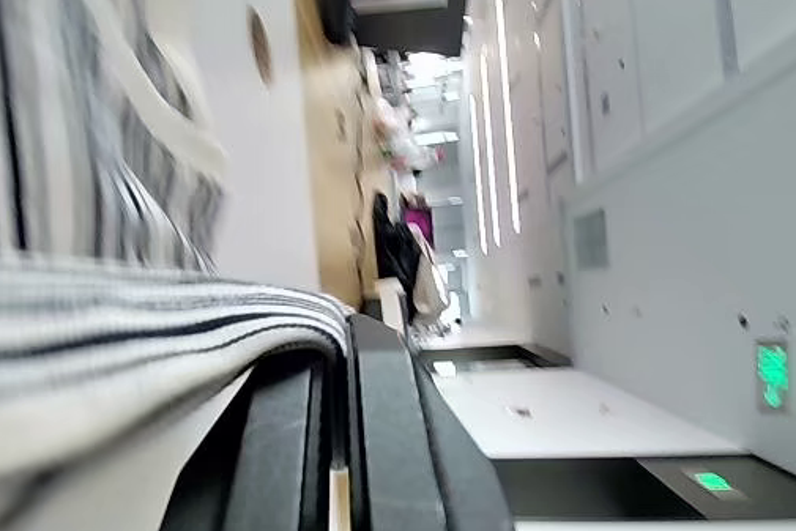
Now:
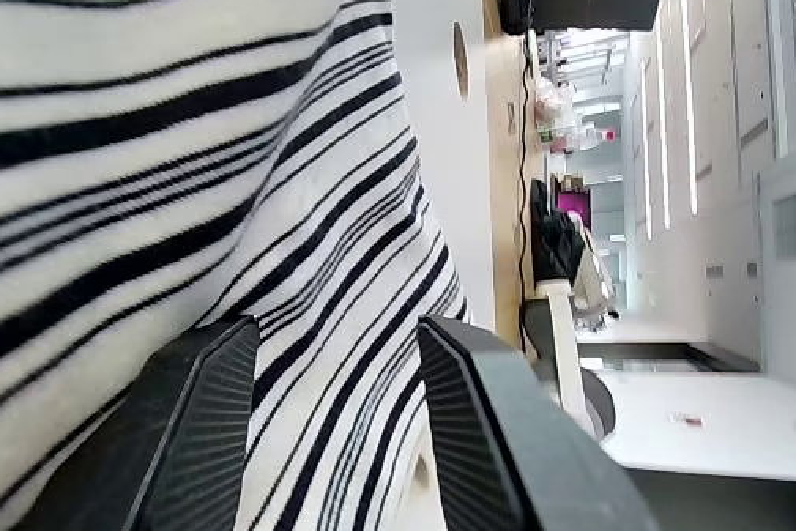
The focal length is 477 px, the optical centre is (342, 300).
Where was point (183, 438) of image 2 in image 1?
on the gripper
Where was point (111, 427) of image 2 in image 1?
on the gripper
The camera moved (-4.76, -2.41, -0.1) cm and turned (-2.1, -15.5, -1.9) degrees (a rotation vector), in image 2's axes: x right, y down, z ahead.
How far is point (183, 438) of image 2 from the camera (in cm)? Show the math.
Match in image 1: it moves with the camera, so can't triangulate
Depth by eye ~ 6.6 cm
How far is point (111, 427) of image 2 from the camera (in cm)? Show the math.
Match in image 1: it moves with the camera, so can't triangulate
Depth by eye ~ 6.8 cm
